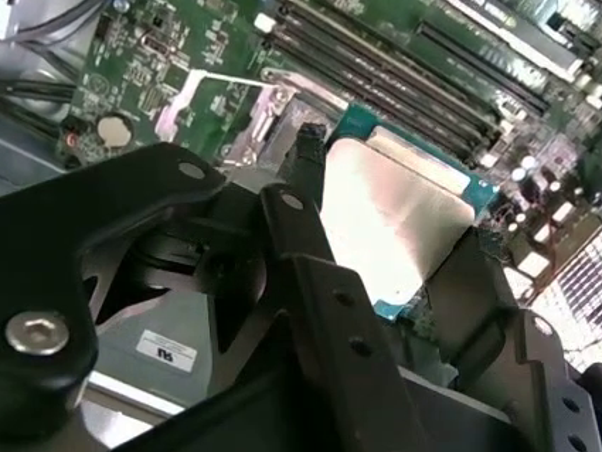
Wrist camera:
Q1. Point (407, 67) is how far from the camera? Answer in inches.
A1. Maybe 12.5 inches.

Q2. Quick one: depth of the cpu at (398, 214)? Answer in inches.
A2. Somewhere near 5.7 inches.

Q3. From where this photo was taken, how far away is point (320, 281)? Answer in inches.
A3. 3.4 inches from the camera.

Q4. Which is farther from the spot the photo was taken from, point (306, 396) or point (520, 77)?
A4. I think point (520, 77).

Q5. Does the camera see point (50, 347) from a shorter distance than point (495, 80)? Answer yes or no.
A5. Yes

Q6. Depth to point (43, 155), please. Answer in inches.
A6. About 14.7 inches from the camera.

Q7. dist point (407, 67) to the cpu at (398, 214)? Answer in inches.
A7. Straight line: 7.8 inches.

